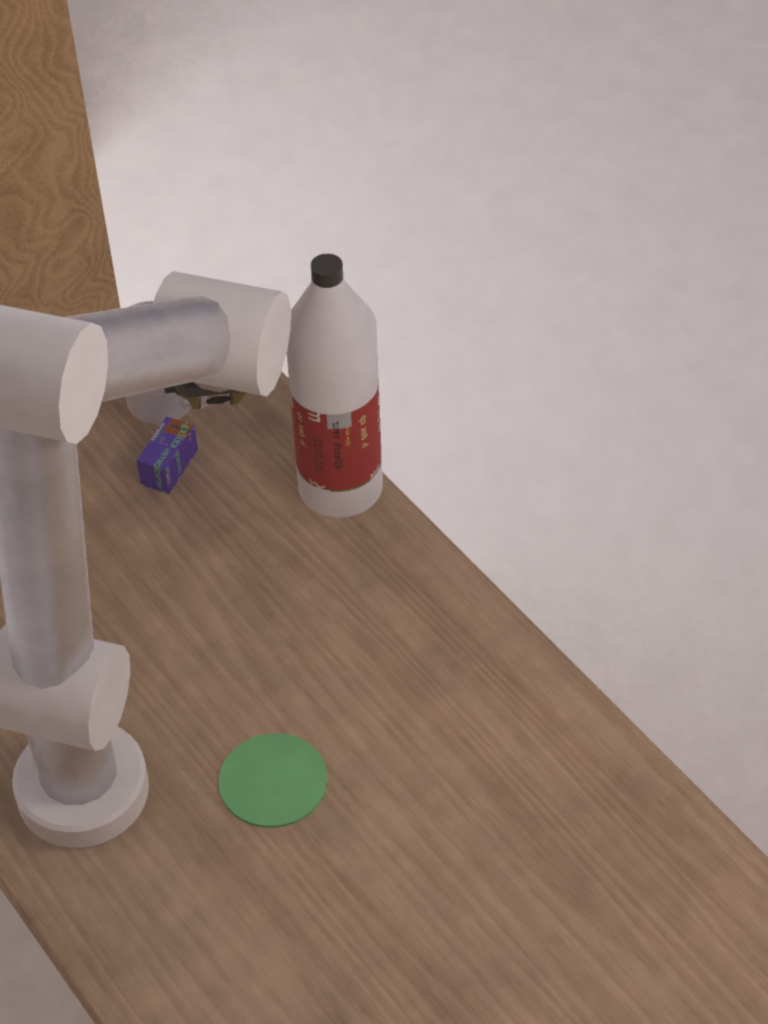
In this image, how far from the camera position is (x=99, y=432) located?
2.118 metres

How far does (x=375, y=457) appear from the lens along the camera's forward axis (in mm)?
1996

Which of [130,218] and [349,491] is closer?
[349,491]

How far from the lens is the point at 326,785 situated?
1.823 metres

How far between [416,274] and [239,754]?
1.486 meters

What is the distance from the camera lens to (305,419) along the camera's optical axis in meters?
1.935

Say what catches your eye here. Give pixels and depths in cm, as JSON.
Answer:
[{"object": "box", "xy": [167, 455], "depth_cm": 204.0}, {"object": "bottle", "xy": [335, 394], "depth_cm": 189.3}]

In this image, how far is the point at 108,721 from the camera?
169.5 cm

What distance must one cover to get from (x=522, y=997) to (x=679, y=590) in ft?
3.796

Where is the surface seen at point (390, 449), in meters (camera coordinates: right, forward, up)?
(0.010, 2.945, 0.093)

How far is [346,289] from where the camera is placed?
6.047 ft

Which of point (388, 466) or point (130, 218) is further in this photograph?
point (130, 218)

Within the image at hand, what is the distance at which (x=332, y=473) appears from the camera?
1981mm

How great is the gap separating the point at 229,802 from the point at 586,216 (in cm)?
170.7

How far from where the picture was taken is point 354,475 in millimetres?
1988

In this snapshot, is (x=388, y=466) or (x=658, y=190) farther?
(x=658, y=190)

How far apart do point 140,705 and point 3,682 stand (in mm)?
251

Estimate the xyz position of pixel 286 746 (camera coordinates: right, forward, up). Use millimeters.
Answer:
(-91, 1849, -219)
